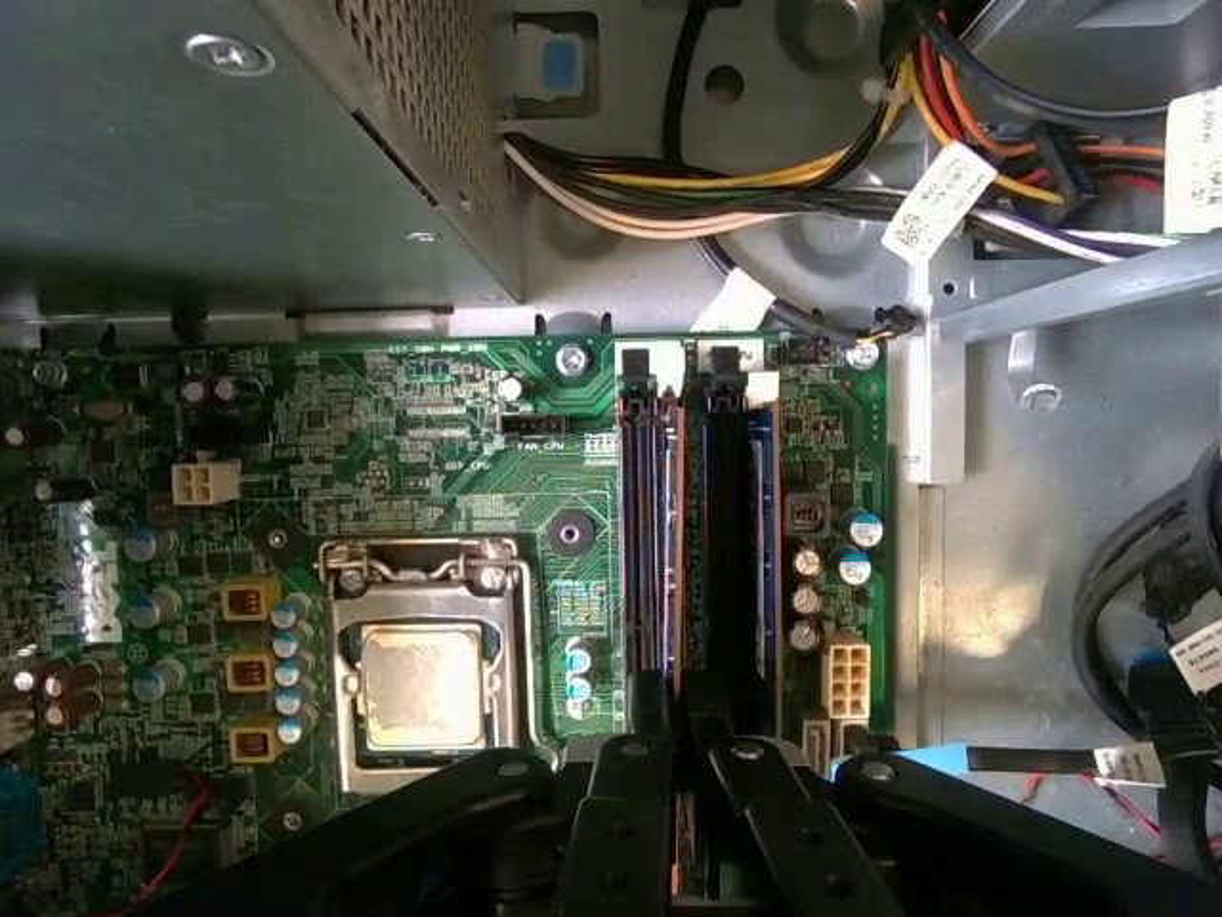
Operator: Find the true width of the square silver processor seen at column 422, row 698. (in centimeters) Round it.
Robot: 3 cm
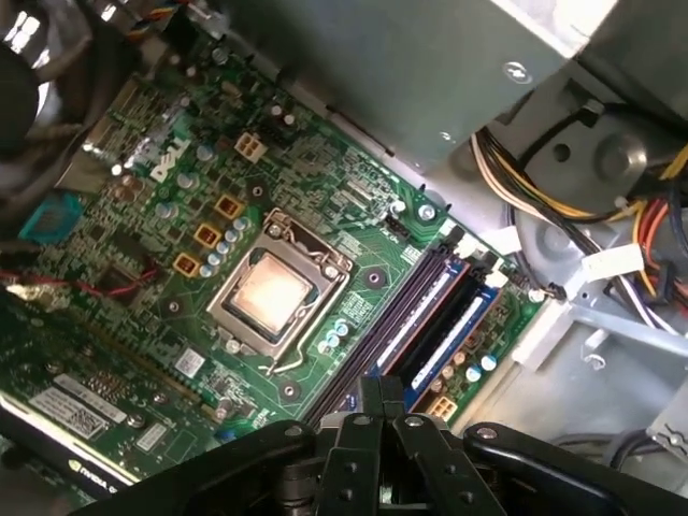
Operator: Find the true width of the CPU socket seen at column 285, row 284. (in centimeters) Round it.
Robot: 5 cm
